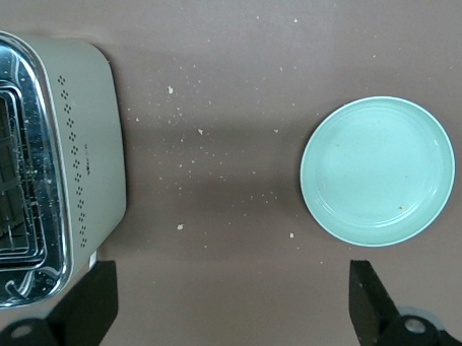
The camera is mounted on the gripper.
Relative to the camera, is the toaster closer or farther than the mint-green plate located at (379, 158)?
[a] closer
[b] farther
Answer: a
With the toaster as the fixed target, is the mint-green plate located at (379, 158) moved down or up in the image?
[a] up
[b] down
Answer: a
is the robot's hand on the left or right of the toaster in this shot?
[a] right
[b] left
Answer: a
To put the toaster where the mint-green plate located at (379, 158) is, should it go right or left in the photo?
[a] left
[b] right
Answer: b
